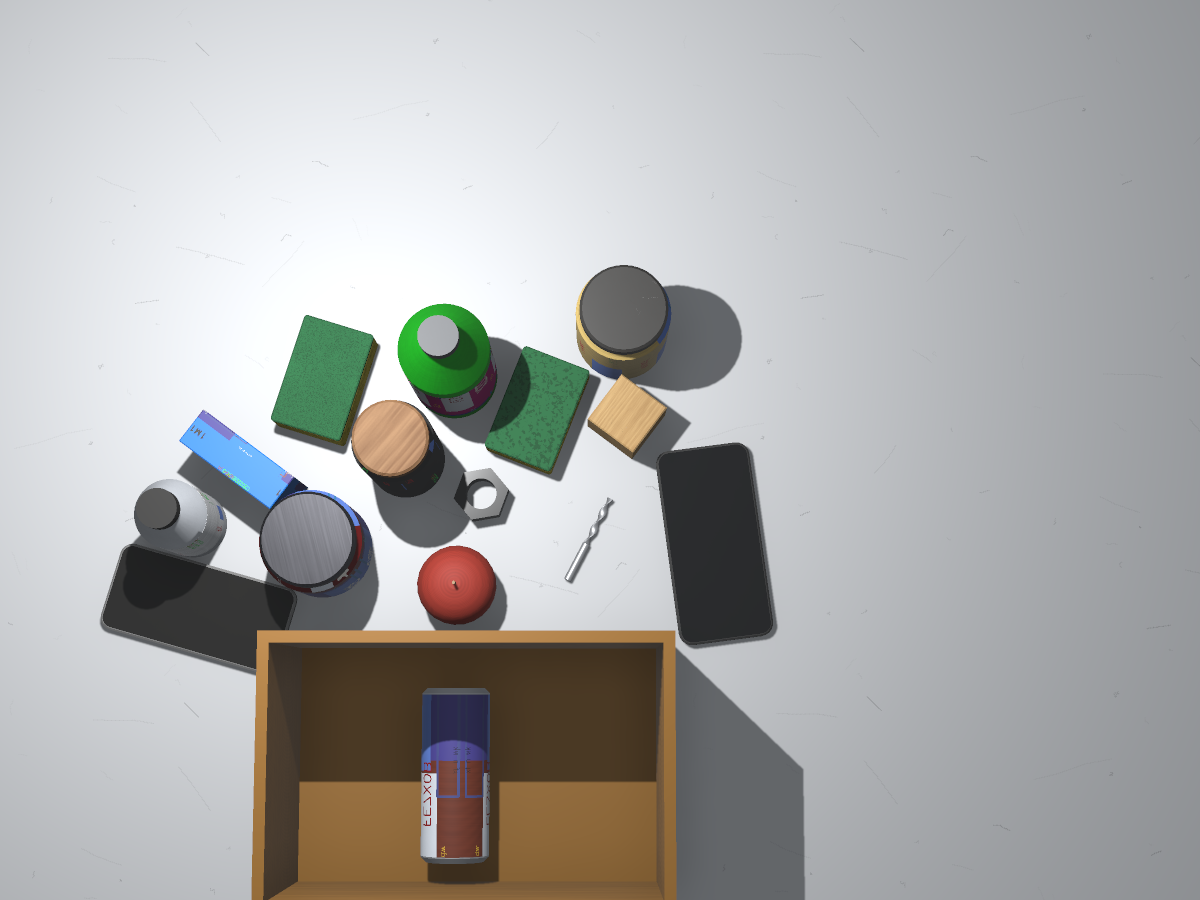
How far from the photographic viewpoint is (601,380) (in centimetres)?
161.2

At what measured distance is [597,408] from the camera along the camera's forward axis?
5.130ft

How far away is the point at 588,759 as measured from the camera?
1.571 meters

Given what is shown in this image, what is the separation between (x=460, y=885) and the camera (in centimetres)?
152.4

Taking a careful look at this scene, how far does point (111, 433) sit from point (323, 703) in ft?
0.919

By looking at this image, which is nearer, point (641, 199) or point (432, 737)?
point (432, 737)

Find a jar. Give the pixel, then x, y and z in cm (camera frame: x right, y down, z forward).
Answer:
(398, 448), at (-14.9, -0.1, 146.4)

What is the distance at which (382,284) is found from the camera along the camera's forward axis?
63.82 inches

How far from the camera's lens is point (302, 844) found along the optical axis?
1.561 metres

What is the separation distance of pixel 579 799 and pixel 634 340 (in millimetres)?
370

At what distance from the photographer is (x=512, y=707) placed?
1576 millimetres

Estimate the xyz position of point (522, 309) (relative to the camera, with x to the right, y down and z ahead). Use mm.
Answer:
(-64, -115, 1619)

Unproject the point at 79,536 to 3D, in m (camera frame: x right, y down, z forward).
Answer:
(-0.420, 0.070, 1.594)

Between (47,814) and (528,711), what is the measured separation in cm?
39.0

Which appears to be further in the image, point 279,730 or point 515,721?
point 515,721

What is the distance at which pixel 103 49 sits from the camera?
5.396ft

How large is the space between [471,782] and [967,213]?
0.615 metres

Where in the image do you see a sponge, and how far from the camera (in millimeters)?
(537, 410), 1581 millimeters
